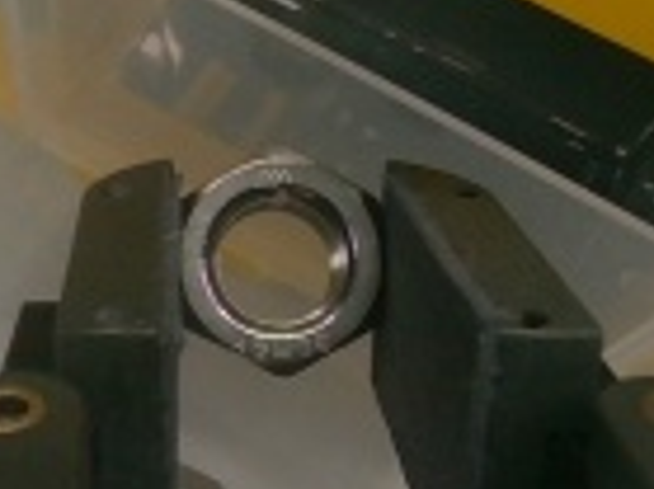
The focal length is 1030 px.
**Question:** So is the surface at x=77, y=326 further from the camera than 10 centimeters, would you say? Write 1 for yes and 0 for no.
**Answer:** 0

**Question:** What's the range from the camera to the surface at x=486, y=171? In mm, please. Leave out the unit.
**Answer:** 141

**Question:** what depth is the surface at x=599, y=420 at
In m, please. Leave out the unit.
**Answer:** 0.075

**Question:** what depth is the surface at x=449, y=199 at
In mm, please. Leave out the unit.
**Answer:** 98

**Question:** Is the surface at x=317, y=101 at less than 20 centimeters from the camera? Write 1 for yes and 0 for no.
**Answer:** 1

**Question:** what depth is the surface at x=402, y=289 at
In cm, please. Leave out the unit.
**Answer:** 9.7

